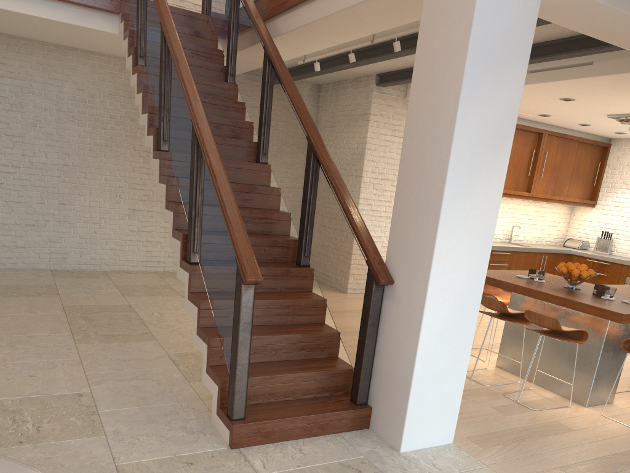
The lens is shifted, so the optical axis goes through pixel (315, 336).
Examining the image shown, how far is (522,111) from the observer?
7.51 metres

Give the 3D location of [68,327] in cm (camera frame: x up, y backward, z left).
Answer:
(8, -509, 234)

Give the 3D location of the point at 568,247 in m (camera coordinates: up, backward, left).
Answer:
(1.63, -9.79, -4.62)

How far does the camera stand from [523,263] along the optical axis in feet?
28.9

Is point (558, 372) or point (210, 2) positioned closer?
point (558, 372)

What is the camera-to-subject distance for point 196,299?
3697mm

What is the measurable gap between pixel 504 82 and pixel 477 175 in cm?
50

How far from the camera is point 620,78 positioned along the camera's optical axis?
5.05 meters

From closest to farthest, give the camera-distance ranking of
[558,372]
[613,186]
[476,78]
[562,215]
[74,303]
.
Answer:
1. [476,78]
2. [558,372]
3. [74,303]
4. [613,186]
5. [562,215]

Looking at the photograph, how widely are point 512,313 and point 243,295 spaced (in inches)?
105

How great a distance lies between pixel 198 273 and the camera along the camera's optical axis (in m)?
3.82

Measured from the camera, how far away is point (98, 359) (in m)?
4.38

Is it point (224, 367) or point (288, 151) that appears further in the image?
point (288, 151)

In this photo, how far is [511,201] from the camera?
9088 mm

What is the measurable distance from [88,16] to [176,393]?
4370 millimetres

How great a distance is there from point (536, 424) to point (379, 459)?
1522 mm

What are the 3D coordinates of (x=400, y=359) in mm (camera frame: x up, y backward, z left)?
(-146, -3352, -536)

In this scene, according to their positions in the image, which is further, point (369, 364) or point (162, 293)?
point (162, 293)

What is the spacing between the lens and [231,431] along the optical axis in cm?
319

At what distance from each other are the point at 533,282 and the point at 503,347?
0.76m

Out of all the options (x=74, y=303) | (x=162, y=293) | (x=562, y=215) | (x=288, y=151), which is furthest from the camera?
(x=562, y=215)

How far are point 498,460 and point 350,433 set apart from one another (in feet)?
3.17

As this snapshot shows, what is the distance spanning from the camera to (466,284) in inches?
128
